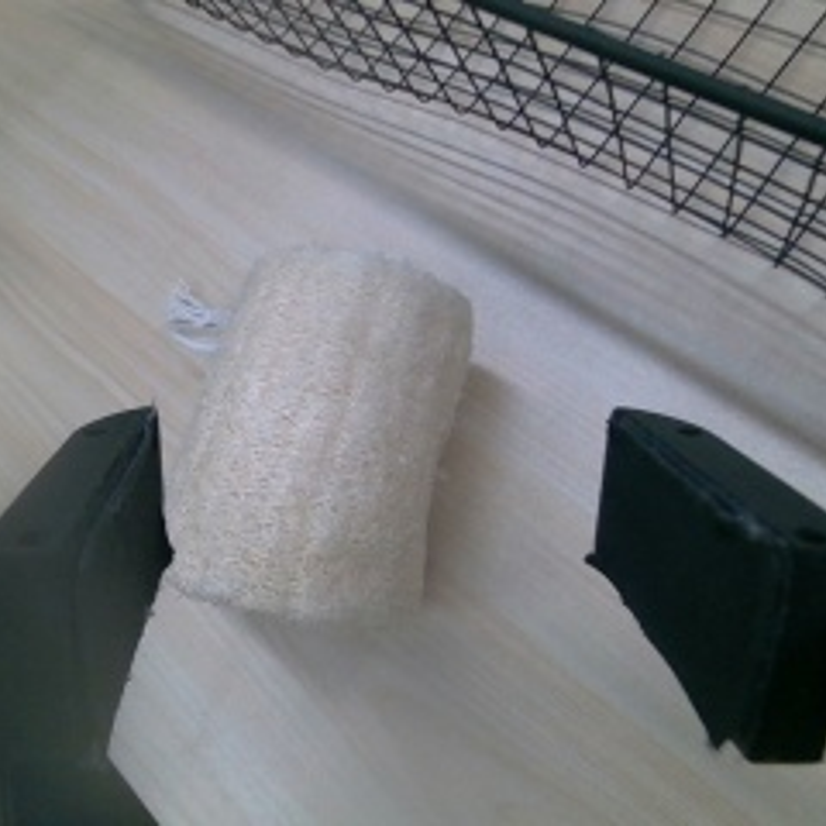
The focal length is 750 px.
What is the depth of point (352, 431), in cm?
15.2
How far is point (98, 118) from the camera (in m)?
0.28
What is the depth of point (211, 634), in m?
0.22
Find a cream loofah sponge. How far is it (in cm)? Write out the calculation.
Pixel: (297, 493)
Edge pixels: (279, 615), (351, 254)
Size in the image = sqrt((351 - 279)**2 + (615 - 254)**2) = 368 px
Real size ~ 7.7 cm
Depth = focal length * real size / size in the image = 750 * 7.7 / 368 = 15.7 cm
